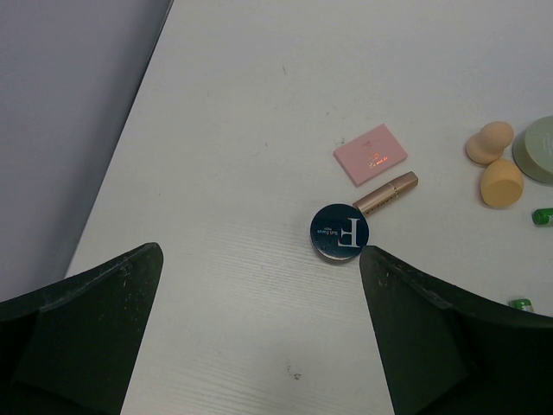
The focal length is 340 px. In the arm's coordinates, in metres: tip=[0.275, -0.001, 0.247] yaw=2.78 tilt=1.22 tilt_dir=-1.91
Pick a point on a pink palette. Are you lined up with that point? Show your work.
Pink palette: pixel (373, 151)
Spot straight below the gripper: (277, 298)
Error right in the image ≈ 0.116 m
Error up in the image ≈ 0.171 m
Image right, in the arm's axes = (cos(yaw), sin(yaw)) = (cos(2.78), sin(2.78)) = (-0.935, 0.354)
Image up, in the arm's axes = (-sin(yaw), cos(yaw)) = (-0.354, -0.935)
Move = error right × image right + error up × image up = 0.116 × (-0.935, 0.354) + 0.171 × (-0.354, -0.935) = (-0.169, -0.119) m
Target = tip + move = (0.275, -0.001) + (-0.169, -0.119) = (0.106, -0.120) m
Distance to move = √((-0.169)² + (-0.119)²) = 0.207 m
Lined up (within 0.02 m)? 0.207 ≥ 0.02, so no
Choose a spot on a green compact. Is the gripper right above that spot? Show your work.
Green compact: pixel (532, 147)
Spot straight below the gripper: (277, 298)
Error right in the image ≈ 0.288 m
Error up in the image ≈ 0.161 m
Image right, in the arm's axes = (cos(yaw), sin(yaw)) = (cos(2.78), sin(2.78)) = (-0.935, 0.354)
Image up, in the arm's axes = (-sin(yaw), cos(yaw)) = (-0.354, -0.935)
Move = error right × image right + error up × image up = 0.288 × (-0.935, 0.354) + 0.161 × (-0.354, -0.935) = (-0.326, -0.049) m
Target = tip + move = (0.275, -0.001) + (-0.326, -0.049) = (-0.051, -0.050) m
Distance to move = √((-0.326)² + (-0.049)²) = 0.330 m
Lined up (within 0.02 m)? 0.330 ≥ 0.02, so no
